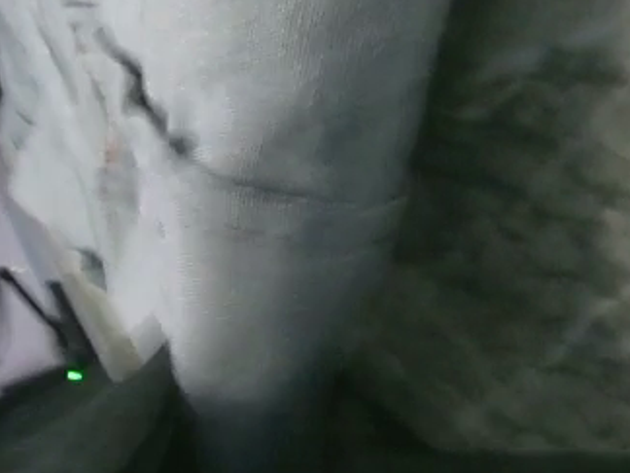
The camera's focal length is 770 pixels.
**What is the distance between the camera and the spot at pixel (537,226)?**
approx. 11.8 centimetres

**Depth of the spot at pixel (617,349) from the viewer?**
approx. 11.1 centimetres

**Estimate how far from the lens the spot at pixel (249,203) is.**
approx. 10.0 centimetres

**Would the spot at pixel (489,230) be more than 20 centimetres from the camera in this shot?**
nope

